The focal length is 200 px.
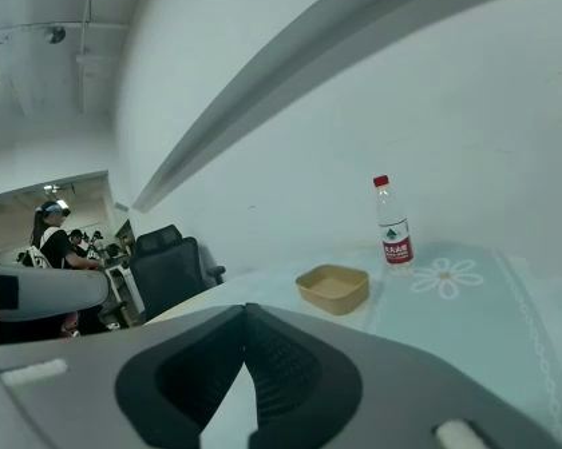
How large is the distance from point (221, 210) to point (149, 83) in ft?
3.801

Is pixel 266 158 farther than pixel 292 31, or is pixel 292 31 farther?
pixel 266 158

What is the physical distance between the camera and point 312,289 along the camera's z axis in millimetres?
523

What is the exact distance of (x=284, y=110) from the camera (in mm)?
755

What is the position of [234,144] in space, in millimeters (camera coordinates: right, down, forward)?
(-236, -420, 995)

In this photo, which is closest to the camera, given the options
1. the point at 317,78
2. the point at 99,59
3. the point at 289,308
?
the point at 289,308

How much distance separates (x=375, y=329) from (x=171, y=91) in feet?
4.623

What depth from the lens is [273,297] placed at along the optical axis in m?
0.552

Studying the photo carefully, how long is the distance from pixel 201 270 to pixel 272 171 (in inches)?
37.19

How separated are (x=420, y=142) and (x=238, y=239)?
102.8 centimetres

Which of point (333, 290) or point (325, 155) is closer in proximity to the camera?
point (333, 290)

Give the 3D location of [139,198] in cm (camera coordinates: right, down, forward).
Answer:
(-171.0, -30.8, 208.3)

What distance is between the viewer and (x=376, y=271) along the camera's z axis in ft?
1.659

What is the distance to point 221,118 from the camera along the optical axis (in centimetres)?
96.1

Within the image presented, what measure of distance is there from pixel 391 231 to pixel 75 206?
17.804 feet

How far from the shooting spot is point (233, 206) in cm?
115.9

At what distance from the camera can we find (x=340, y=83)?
1.942 feet

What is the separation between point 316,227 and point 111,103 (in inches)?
135.60

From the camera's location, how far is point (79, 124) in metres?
1.970

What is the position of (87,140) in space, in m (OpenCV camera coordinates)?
(-2.906, -1.270, 2.089)

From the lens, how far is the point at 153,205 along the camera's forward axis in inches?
85.19

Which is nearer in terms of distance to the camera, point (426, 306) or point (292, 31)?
point (426, 306)

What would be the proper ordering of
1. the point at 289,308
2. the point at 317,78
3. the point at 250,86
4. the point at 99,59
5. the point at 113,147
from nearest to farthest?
the point at 289,308 → the point at 317,78 → the point at 250,86 → the point at 99,59 → the point at 113,147
